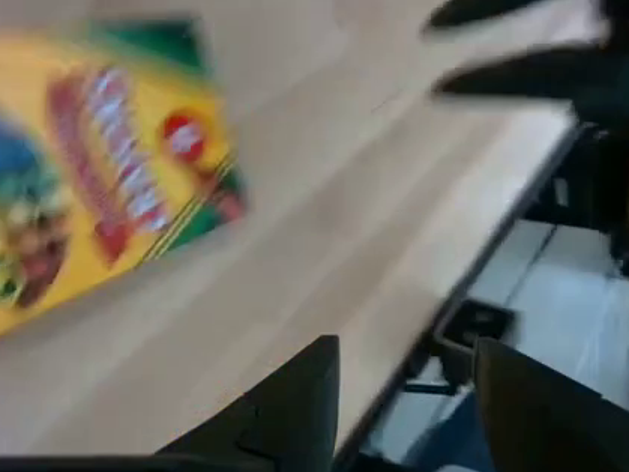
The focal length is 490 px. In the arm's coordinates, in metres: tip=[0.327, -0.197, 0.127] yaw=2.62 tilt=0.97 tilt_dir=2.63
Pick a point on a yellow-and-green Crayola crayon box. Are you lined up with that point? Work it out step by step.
Yellow-and-green Crayola crayon box: at (56, 170)
Spot straight below the gripper: (134, 266)
Gap right in the picture ~ -0.022 m
Gap up in the picture ~ 0.036 m
Picture right, in the arm's axes = (cos(yaw), sin(yaw)) = (cos(2.62), sin(2.62)) = (-0.867, 0.498)
Picture up, in the arm's axes = (-sin(yaw), cos(yaw)) = (-0.498, -0.867)
Move = gap right * picture right + gap up * picture up = -0.022 * (-0.867, 0.498) + 0.036 * (-0.498, -0.867) = (0.001, -0.042) m
Goal = tip + move = (0.327, -0.197) + (0.001, -0.042) = (0.328, -0.239) m
Length of the move = sqrt(0.001**2 + (-0.042)**2) = 0.042 m
Lined up (within 0.02 m)? 0.042 >= 0.02, so no
